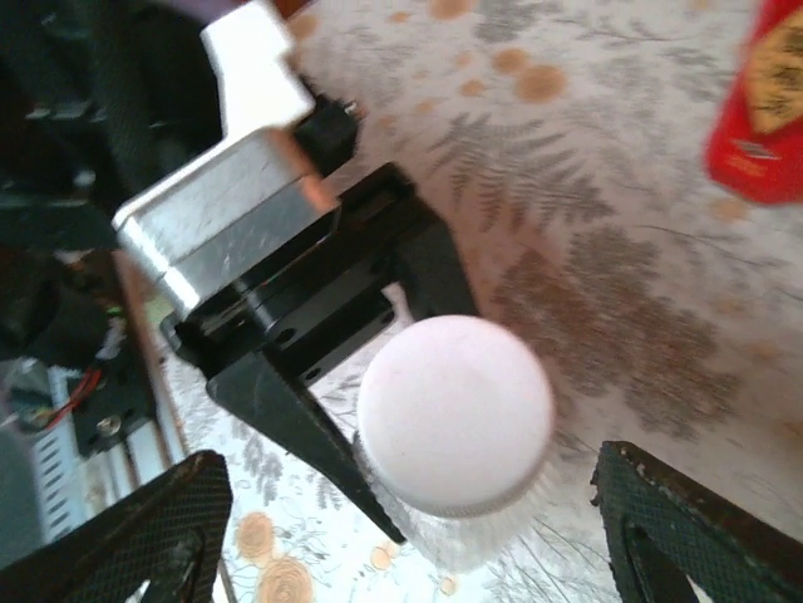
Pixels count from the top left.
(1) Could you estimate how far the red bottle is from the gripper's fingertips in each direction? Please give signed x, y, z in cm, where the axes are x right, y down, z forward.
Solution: (19.3, -11.4, 17.3)
